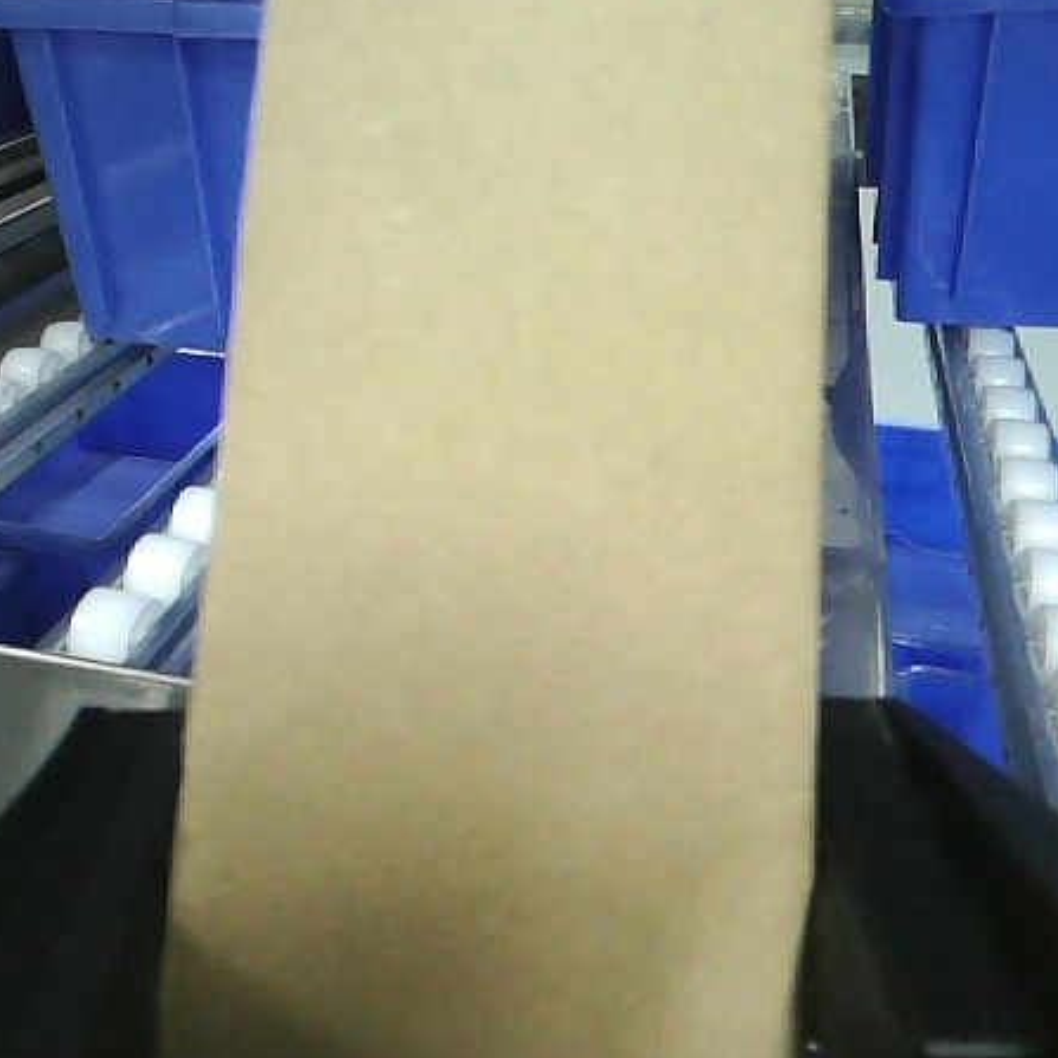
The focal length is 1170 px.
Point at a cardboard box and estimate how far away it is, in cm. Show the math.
Position in the image: (512, 453)
Edges: (221, 492), (820, 507)
Size in the image = sqrt((820 - 221)^2 + (507 - 492)^2) = 599 px
Actual size: about 4.5 cm
Distance = focal length * actual size / size in the image = 1170 * 4.5 / 599 = 8.8 cm
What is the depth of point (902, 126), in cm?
59.1
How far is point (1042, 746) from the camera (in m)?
0.365
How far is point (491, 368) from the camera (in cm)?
8.8
